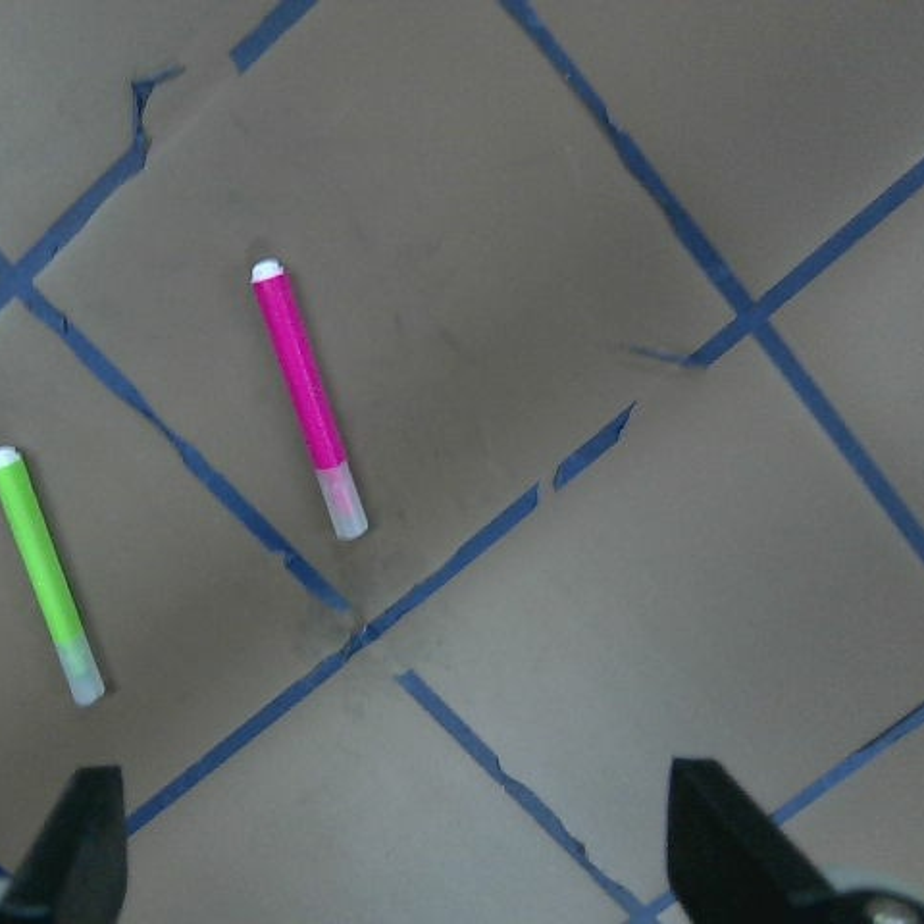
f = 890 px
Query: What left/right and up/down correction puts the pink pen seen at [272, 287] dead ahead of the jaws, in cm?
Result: You'd go 3.6 cm left and 11.3 cm up.
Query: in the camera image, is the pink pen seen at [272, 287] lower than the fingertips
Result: No.
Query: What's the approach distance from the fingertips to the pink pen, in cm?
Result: 24.1 cm along the approach axis.
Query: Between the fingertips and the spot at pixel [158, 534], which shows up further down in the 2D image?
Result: In the 2D image, the fingertips appear further down.
